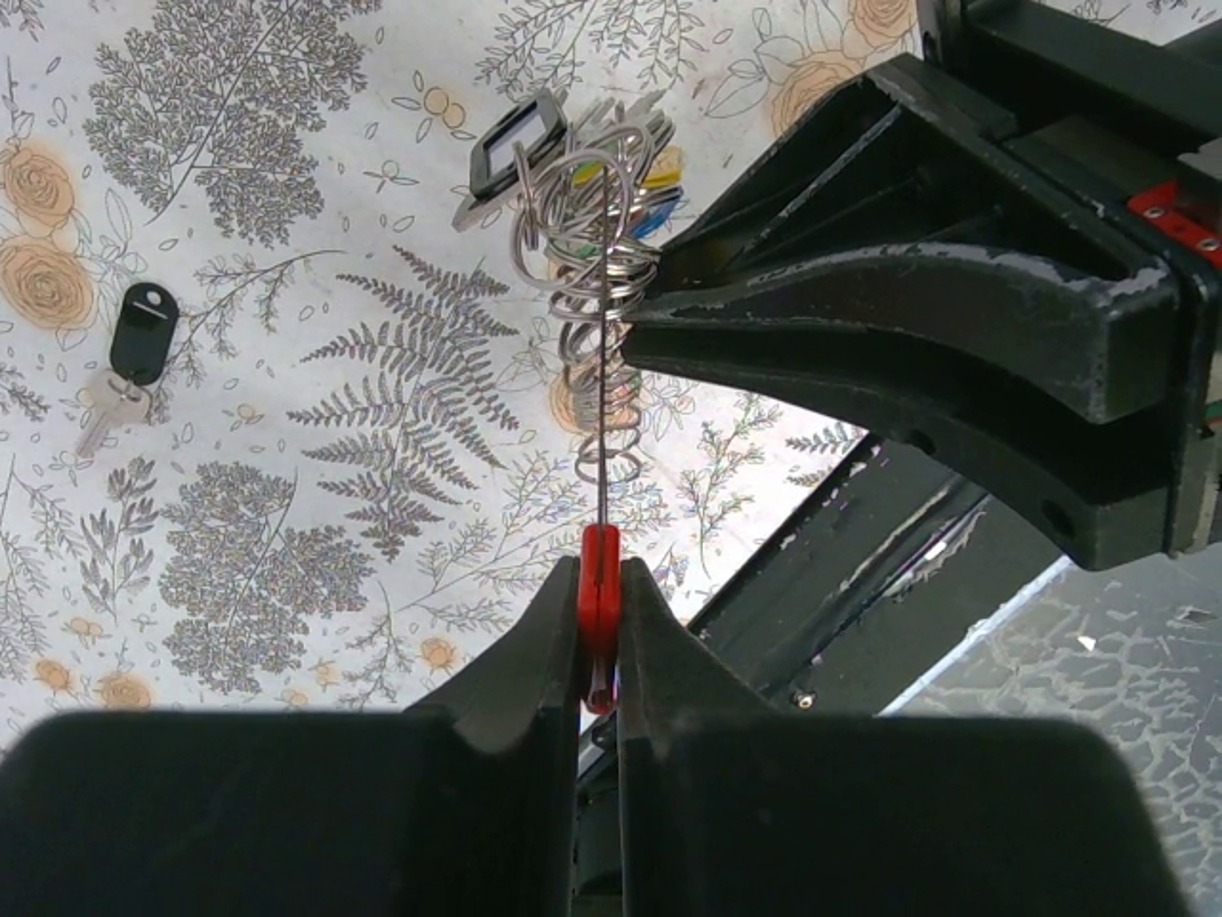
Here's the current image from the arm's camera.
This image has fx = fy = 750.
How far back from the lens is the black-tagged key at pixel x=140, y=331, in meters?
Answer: 0.316 meters.
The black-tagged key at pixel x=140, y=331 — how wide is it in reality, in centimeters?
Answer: 2.2 centimeters.
